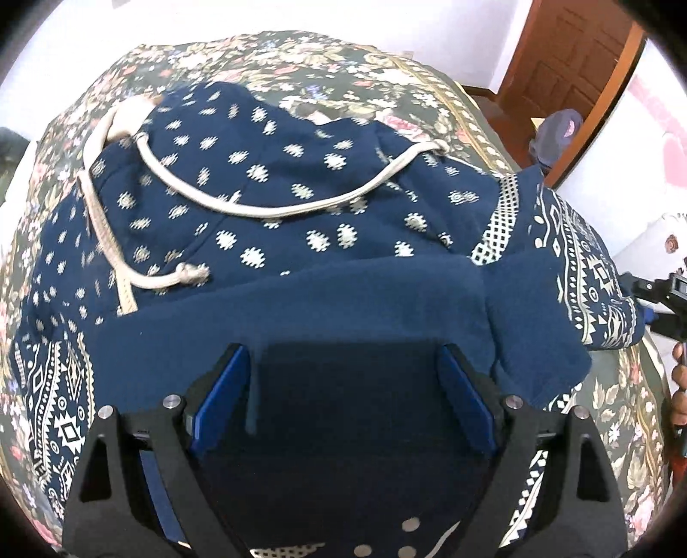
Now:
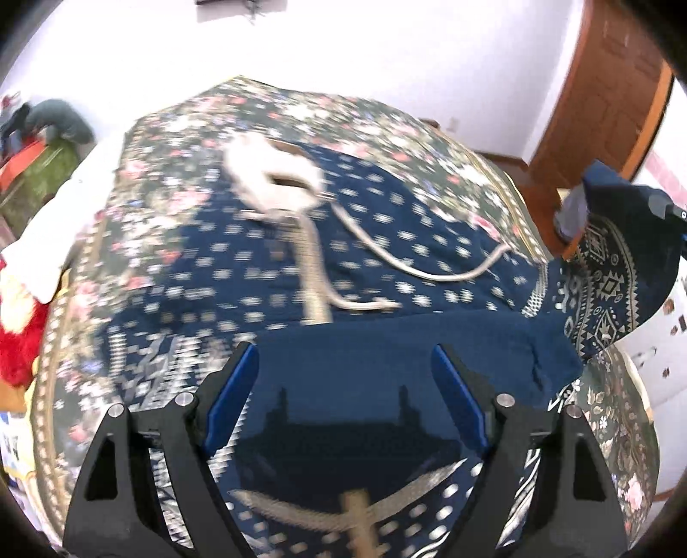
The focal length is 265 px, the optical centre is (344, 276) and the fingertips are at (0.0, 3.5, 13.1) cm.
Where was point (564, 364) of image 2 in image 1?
[560, 359]
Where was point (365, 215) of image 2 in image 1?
[185, 146]
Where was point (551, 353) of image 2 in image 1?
[535, 335]
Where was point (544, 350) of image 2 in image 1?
[520, 328]
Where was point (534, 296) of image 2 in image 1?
[496, 223]
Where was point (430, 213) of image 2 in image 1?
[282, 117]
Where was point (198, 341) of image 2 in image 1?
[59, 346]
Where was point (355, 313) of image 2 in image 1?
[159, 292]
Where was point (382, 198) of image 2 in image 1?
[212, 116]
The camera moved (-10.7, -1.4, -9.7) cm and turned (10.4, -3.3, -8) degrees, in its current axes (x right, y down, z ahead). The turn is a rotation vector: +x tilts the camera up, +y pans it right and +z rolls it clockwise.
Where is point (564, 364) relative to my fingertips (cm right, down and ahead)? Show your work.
In image 1: (560, 359)
Lens distortion: too large to triangulate
Depth ≈ 18.2 cm
Right of the camera ≈ 21.7 cm
Down from the camera ≈ 8.7 cm
Offset = (right, down, depth) − fingertips = (21.7, 8.7, 18.2) − (0.0, 3.5, 13.1) = (21.7, 5.2, 5.1) cm
Between the fingers? no
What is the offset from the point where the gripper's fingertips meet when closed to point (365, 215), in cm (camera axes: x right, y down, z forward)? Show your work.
In image 1: (185, 146)
Lens distortion: too large to triangulate
Depth ≈ 25.6 cm
Right of the camera = (x − centre x) × depth / focal length = (365 − 344) × 25.6 / 265 = 2.0 cm
Down from the camera = (y − centre y) × depth / focal length = (215 − 276) × 25.6 / 265 = -5.9 cm
Offset = (right, down, depth) − fingertips = (2.0, -5.9, 25.6) − (0.0, 3.5, 13.1) = (2.0, -9.4, 12.5) cm
Between the fingers? no
